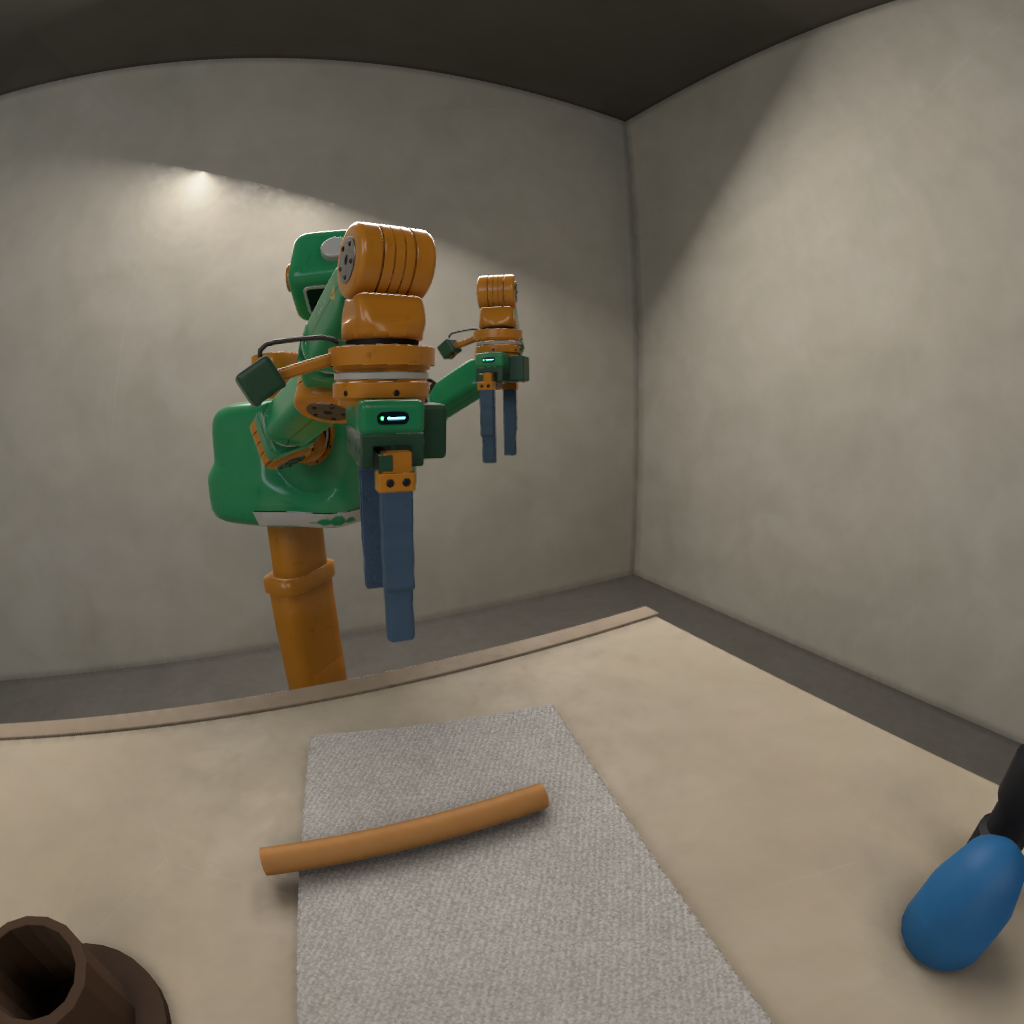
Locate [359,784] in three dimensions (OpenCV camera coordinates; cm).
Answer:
(-15.4, 27.6, 45.5)

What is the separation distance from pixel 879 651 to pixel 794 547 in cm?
63.7

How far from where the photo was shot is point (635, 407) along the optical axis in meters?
3.021

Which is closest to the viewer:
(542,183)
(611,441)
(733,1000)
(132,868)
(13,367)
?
(733,1000)

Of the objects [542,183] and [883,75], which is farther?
[542,183]

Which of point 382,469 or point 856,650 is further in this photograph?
point 856,650

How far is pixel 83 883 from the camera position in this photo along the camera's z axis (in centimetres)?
26.1

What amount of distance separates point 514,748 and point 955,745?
6.116 ft

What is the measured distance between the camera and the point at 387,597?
30.5cm

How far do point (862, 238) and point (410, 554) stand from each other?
7.430 feet

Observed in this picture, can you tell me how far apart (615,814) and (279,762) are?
36.6 centimetres

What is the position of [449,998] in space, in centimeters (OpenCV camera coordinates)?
(-4.2, 32.5, 23.2)

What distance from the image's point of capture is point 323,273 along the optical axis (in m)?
0.658

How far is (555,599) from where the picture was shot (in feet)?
9.519

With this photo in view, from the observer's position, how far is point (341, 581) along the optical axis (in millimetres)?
2405

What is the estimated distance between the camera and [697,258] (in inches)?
94.31

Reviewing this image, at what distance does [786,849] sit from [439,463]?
91.58 inches

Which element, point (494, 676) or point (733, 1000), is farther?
point (494, 676)

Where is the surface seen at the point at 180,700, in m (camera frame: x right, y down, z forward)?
(-1.400, 0.796, 1.758)

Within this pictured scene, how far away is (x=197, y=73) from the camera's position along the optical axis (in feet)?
4.937

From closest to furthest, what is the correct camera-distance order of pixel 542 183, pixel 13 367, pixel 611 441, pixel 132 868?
pixel 132 868, pixel 13 367, pixel 542 183, pixel 611 441

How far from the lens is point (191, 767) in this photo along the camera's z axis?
45.8 centimetres

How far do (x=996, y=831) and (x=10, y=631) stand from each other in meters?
3.187
